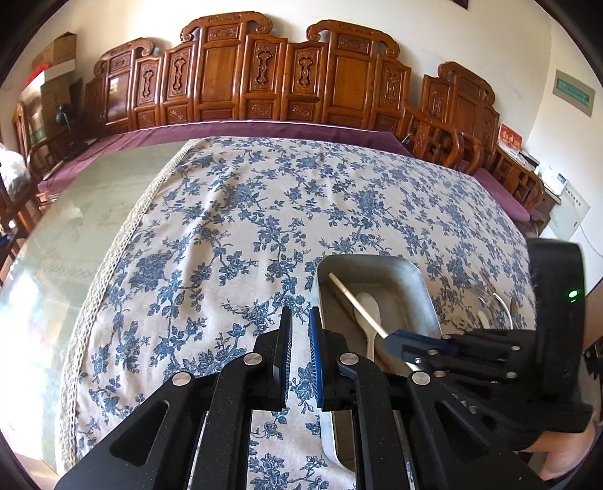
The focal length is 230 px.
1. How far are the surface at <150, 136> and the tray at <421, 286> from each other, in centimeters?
129.5 cm
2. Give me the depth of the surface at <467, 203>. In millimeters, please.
503 mm
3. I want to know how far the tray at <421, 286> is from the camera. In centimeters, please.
23.4 cm
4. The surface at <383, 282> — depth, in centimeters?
28.2 cm
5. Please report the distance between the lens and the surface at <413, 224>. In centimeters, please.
38.7 cm
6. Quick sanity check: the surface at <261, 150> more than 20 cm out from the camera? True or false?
true
